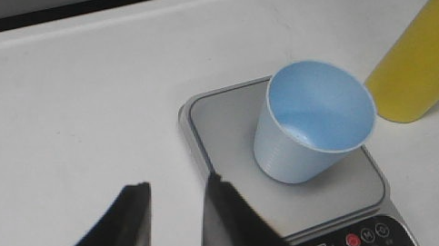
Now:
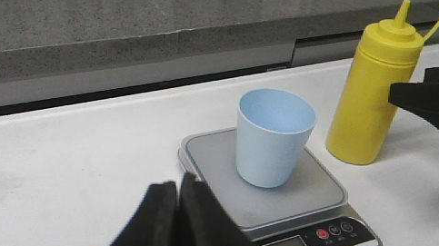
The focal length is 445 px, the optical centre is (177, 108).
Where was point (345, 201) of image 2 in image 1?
[386, 199]
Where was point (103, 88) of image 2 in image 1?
[79, 1]
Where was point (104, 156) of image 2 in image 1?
[83, 111]
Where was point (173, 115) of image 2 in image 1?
[171, 43]
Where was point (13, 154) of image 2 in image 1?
out of view
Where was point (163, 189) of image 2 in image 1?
on the gripper
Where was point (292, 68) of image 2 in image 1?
out of view
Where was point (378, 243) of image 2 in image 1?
out of view
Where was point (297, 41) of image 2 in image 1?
out of view
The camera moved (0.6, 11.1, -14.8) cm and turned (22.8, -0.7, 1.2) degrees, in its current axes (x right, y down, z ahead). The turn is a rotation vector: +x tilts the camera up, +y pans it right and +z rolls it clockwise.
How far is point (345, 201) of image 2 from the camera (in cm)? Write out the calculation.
Match in image 1: (386, 199)
Lens distortion: small
With the camera's turn undone = (386, 199) rotated by (-22.8, 0.7, -1.2) degrees = (437, 408)
Parallax in y = 408 − 201 = 207 px
Pixels from centre = 408 − 108 = 300 px
Depth = (focal length × move down − pixels from centre × move ahead) ÷ parallax = (445 × 11.1 − 300 × (-14.8)) ÷ 207 = (4939.5 − (-4440)) ÷ 207 = 9379.5 ÷ 207 = 45.3 cm
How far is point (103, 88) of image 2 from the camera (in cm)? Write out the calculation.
Match in image 1: (79, 1)
Lens distortion: small
With the camera's turn undone = (79, 1) rotated by (-22.8, 0.7, -1.2) degrees = (86, 183)
Parallax in y = 183 − 88 = 95 px
Pixels from centre = 183 − 108 = 75 px
Depth = (focal length × move down − pixels from centre × move ahead) ÷ parallax = (445 × 11.1 − 75 × (-14.8)) ÷ 95 = (4939.5 − (-1110)) ÷ 95 = 6049.5 ÷ 95 = 63.7 cm
